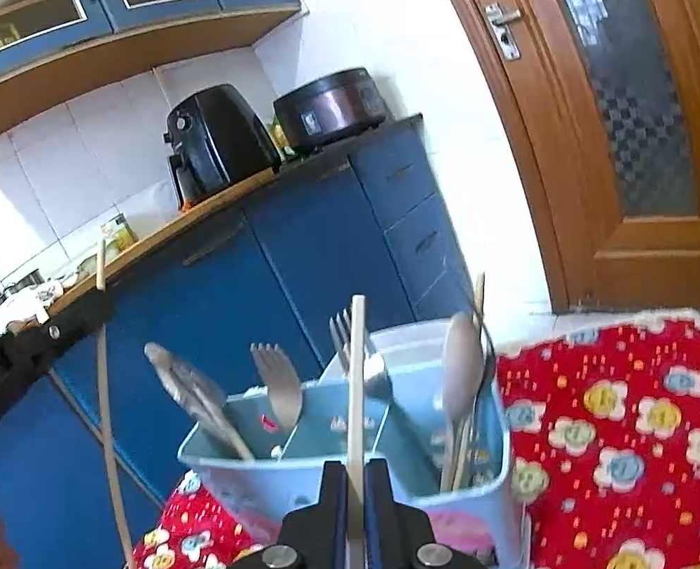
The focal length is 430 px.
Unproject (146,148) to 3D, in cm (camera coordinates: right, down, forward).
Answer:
(-61.5, -44.2, 118.1)

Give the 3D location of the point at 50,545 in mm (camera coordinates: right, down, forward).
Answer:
(-484, 385, 463)

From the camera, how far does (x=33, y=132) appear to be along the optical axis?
0.910 m

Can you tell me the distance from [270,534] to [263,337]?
62.4 centimetres

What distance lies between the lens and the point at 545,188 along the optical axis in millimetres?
1220

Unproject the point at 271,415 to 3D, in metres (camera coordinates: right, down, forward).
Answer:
(-0.053, 0.086, 0.273)

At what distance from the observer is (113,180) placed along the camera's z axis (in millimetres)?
1093

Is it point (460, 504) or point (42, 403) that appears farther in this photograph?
point (42, 403)

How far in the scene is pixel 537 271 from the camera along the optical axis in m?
1.388

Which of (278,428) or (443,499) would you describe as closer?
(443,499)

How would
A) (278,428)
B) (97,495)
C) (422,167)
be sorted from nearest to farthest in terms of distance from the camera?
(278,428), (97,495), (422,167)

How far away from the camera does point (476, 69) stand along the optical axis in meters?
1.157

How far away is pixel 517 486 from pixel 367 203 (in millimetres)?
933

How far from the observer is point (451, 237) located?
1.467 meters

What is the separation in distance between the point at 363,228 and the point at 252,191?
0.352 metres

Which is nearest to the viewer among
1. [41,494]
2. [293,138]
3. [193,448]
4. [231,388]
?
[193,448]

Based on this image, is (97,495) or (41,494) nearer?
(41,494)

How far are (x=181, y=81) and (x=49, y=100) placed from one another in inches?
19.02

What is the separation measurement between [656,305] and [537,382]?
1148 millimetres

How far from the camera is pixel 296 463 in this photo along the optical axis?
190 mm

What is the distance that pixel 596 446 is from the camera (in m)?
0.270

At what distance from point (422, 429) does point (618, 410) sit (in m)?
0.181

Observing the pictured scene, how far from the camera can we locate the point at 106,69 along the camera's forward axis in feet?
3.172
